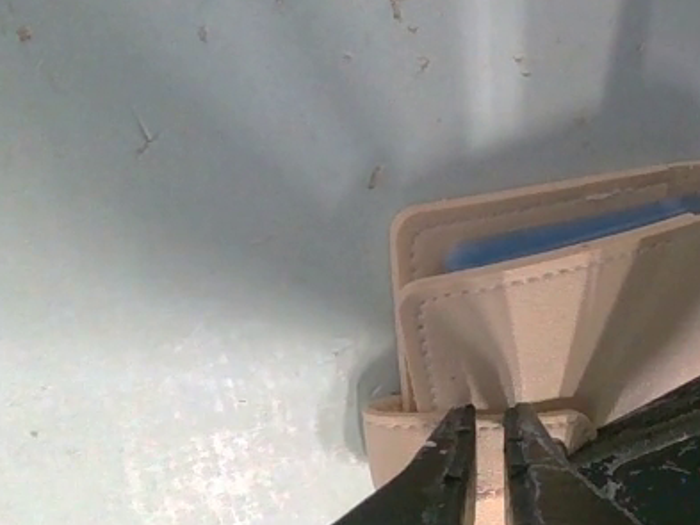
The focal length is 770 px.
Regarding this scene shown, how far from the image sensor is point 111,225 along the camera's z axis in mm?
126

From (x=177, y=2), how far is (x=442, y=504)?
7.7cm

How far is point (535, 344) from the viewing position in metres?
0.14

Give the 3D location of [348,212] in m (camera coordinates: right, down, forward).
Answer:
(0.000, -0.008, 0.135)

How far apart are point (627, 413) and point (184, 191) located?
9.8 centimetres

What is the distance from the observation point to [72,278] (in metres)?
0.13

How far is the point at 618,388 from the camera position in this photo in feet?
0.49

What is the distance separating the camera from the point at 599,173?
0.14 m

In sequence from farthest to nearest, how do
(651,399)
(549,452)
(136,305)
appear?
(651,399)
(136,305)
(549,452)

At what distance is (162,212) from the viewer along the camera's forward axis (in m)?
0.13

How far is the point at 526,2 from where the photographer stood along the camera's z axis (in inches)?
4.99

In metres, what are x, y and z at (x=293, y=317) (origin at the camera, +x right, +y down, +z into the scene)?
(-0.010, 0.010, 0.141)

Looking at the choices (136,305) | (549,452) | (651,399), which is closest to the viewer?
(549,452)

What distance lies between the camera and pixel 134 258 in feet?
0.42

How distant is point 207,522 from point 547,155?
0.322 ft

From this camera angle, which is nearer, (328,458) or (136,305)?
(136,305)

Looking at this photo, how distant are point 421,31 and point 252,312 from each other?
0.181ft

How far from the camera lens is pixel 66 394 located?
136 mm

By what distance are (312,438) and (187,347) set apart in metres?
0.03

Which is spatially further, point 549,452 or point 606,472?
point 606,472

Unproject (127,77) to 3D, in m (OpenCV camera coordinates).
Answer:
(-0.030, -0.026, 0.117)

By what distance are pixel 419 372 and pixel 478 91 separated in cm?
5.1
